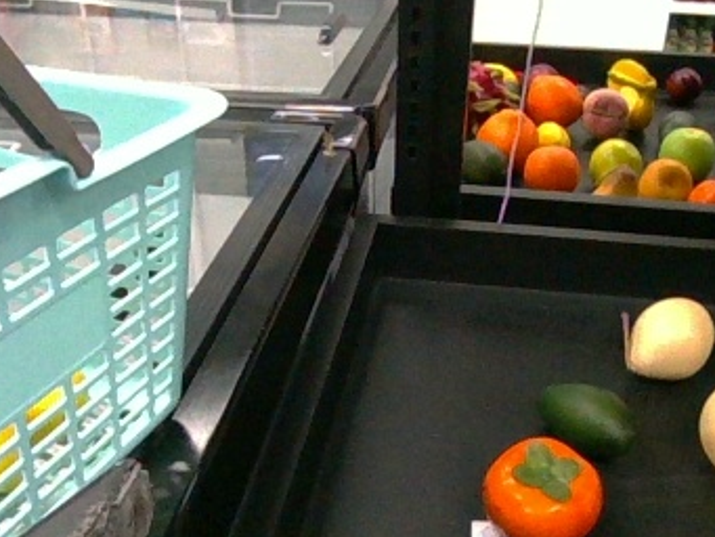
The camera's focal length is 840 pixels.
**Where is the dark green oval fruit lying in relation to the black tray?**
The dark green oval fruit is lying in the black tray.

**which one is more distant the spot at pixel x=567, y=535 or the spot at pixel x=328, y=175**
spot at pixel x=328, y=175

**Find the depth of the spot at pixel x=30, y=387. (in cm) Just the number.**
36.6

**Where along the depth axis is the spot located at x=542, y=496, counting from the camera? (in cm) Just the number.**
58.4

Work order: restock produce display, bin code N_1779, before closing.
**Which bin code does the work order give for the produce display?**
N_1779

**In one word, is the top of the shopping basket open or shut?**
Open

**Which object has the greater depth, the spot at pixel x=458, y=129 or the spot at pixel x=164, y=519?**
spot at pixel x=458, y=129

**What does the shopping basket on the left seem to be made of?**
Light blue-green plastic

